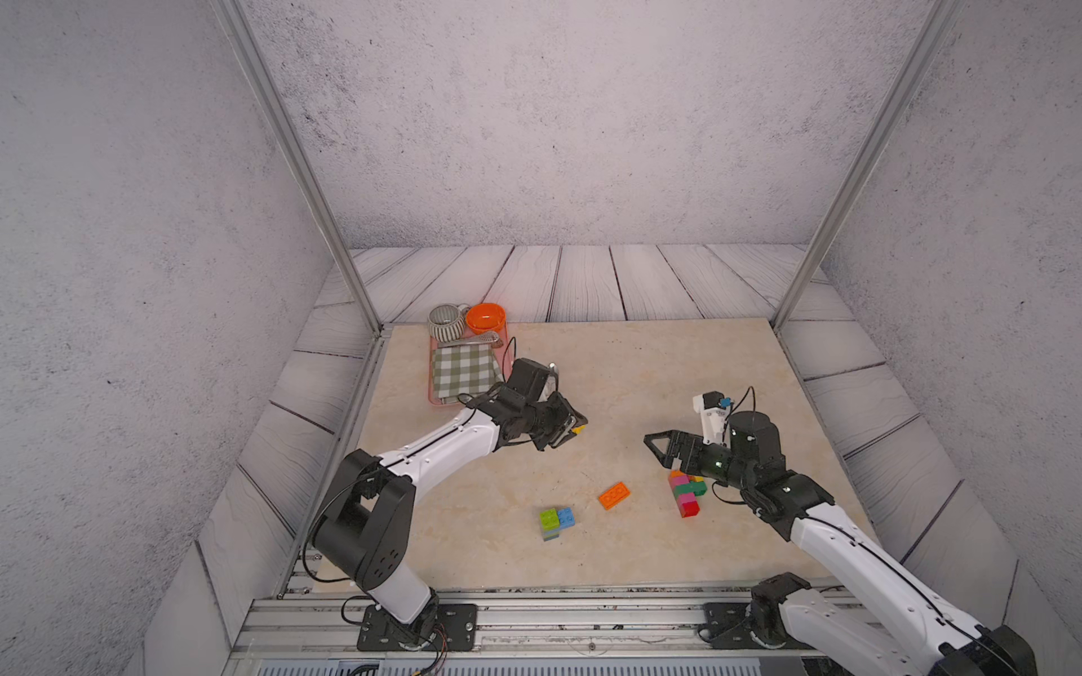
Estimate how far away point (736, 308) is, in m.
1.25
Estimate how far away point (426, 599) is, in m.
0.64
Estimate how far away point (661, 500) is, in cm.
89.7
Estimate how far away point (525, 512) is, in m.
0.89
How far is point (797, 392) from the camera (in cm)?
108.2
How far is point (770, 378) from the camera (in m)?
1.11
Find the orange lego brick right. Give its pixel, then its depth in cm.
(613, 496), 90.2 cm
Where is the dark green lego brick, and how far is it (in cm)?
(693, 487), 89.1 cm
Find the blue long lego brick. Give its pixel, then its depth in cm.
(566, 516), 82.5 cm
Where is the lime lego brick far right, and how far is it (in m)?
(549, 518), 0.803 m
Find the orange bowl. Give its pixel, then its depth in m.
(483, 319), 1.206 m
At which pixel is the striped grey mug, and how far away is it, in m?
(444, 320), 1.227 m
